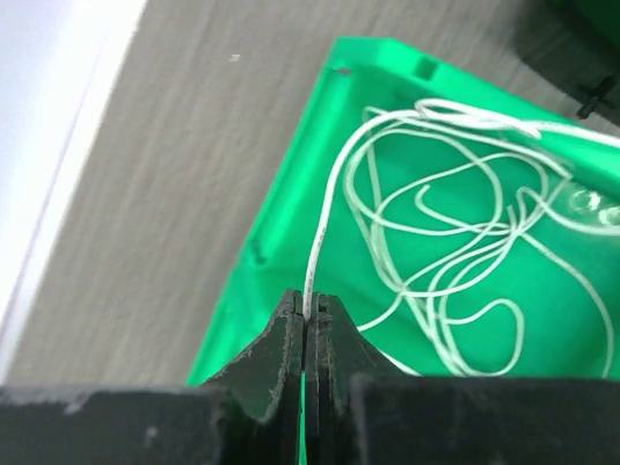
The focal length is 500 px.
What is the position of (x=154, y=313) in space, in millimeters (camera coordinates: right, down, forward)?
(-98, 51, 318)

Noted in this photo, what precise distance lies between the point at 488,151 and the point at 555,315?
0.081 meters

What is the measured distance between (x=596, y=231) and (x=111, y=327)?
0.288 metres

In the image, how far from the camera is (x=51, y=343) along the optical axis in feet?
1.168

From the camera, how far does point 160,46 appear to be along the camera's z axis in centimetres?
29.8

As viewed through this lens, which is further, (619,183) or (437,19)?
(437,19)

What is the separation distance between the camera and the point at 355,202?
9.67 inches

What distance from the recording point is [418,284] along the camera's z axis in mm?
244

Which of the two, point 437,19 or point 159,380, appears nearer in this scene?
point 437,19

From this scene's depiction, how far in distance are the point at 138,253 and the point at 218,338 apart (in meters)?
0.099

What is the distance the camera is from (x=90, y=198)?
32.9cm

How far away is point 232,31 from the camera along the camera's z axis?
0.279 m

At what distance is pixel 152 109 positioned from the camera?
30.4 cm

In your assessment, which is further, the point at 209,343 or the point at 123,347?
the point at 123,347

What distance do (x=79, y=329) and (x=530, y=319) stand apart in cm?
28.6

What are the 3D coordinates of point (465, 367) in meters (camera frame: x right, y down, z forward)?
(0.072, 0.062, 0.228)

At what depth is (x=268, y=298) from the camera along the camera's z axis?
21.4 cm

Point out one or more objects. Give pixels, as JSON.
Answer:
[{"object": "white cable", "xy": [481, 211]}]
